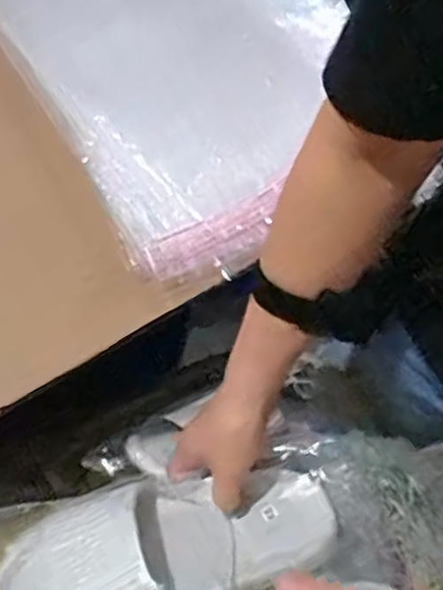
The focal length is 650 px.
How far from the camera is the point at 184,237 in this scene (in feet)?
1.834

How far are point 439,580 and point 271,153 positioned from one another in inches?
15.10

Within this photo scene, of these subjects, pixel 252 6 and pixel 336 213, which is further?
pixel 252 6

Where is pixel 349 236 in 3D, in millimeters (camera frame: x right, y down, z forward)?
(75, -37, 417)

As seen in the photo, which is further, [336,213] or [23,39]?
[23,39]

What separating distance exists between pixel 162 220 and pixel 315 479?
247mm

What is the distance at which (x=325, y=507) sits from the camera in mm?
540

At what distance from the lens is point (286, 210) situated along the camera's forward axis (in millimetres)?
420

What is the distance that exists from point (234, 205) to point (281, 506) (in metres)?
0.251

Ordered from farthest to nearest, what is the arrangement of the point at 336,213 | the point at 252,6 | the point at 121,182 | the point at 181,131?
the point at 252,6 > the point at 181,131 > the point at 121,182 > the point at 336,213

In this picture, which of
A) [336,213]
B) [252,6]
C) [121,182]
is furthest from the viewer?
[252,6]

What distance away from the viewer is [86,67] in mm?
691

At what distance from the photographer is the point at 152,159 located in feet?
1.933

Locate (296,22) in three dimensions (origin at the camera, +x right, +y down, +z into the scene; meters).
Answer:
(0.076, -0.289, 0.703)

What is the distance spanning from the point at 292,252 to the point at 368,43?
12.9cm

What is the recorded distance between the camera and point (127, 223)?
557mm

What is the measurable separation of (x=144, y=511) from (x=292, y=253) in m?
0.223

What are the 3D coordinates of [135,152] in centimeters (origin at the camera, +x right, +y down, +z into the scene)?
(-8.0, -13.0, 58.6)

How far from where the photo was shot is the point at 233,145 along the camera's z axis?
62.6 cm

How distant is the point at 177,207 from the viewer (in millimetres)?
571

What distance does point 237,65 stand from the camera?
0.693 metres

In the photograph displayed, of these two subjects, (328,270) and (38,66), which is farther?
(38,66)

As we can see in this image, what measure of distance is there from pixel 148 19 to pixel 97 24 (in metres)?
0.058
